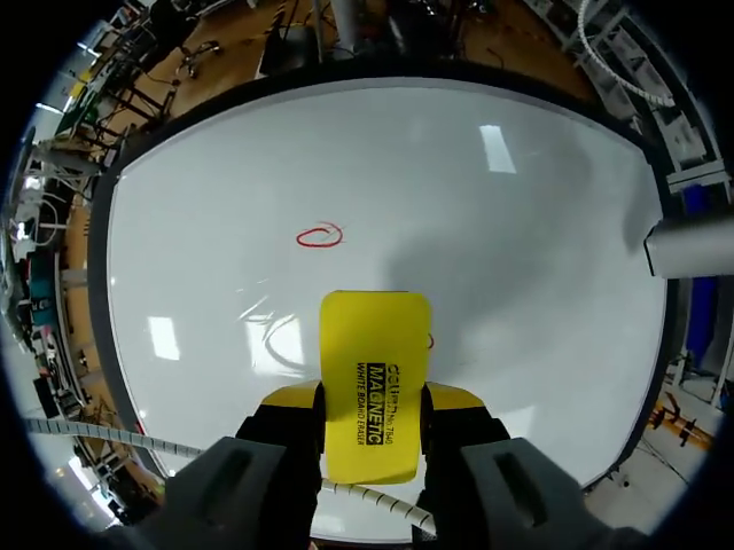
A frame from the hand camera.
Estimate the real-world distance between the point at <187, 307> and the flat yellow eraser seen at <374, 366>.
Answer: 21.4 cm.
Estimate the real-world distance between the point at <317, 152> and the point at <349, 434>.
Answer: 19.9 cm.
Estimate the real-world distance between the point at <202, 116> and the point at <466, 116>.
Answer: 29.5 cm.
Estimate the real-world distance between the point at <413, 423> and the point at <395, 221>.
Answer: 13.8 cm.
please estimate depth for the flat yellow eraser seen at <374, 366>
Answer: 9.2 cm.
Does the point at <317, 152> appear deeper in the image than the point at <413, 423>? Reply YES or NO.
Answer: YES.
